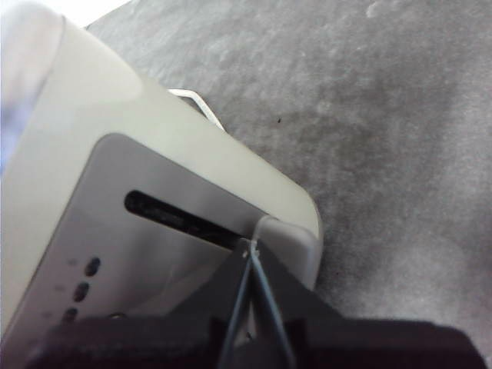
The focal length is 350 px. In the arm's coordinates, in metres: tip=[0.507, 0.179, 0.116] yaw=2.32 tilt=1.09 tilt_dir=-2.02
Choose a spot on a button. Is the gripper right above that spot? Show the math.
Button: at (288, 244)
Spot straight below the gripper: (352, 320)
Offset right in the picture ≈ -0.004 m
Offset up in the picture ≈ 0.023 m
Picture right, in the arm's axes = (cos(yaw), sin(yaw)) = (cos(2.32), sin(2.32)) = (-0.681, 0.732)
Picture up, in the arm's axes = (-sin(yaw), cos(yaw)) = (-0.732, -0.681)
Move = offset right × picture right + offset up × picture up = -0.004 × (-0.681, 0.732) + 0.023 × (-0.732, -0.681) = (-0.014, -0.019) m
Target = tip + move = (0.507, 0.179) + (-0.014, -0.019) = (0.493, 0.160) m
Length of the move = √((-0.014)² + (-0.019)²) = 0.024 m
Lined up (within 0.02 m)? 0.024 ≥ 0.02, so no
